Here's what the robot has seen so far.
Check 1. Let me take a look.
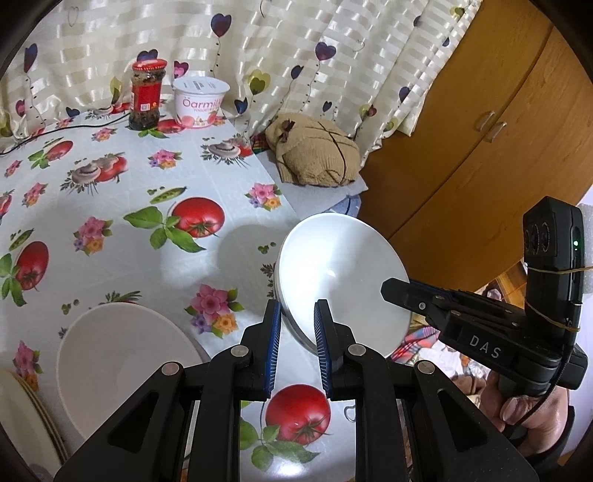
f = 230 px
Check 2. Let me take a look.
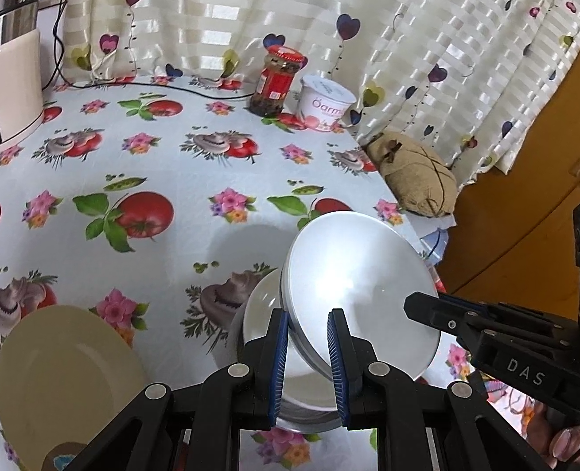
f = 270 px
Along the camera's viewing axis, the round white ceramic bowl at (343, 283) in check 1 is 191 mm out.
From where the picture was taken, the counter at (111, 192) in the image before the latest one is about 228 mm away.
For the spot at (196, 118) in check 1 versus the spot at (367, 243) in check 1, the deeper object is the spot at (196, 118) in check 1.
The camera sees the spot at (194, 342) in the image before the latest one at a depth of 185 mm.
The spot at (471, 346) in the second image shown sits 107 mm from the camera.
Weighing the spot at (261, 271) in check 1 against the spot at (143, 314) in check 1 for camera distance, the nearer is the spot at (143, 314) in check 1.
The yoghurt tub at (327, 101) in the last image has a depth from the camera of 457 mm.
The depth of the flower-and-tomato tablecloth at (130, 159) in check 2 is 307 mm.
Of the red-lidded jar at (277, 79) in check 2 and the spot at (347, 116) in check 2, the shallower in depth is the red-lidded jar at (277, 79) in check 2.
